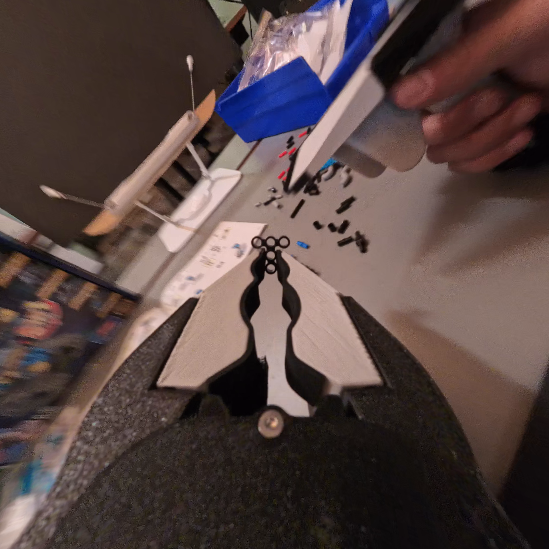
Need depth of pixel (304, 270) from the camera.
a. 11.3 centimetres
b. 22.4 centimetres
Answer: a.
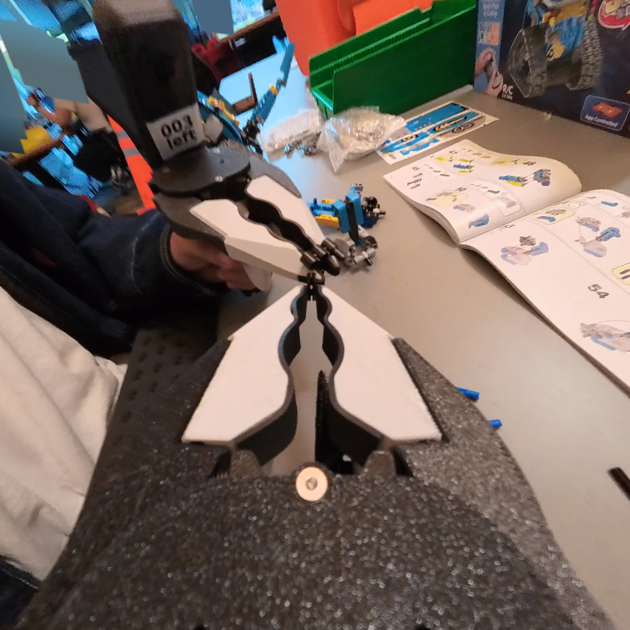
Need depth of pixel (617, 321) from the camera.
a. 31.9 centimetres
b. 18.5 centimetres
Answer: b.
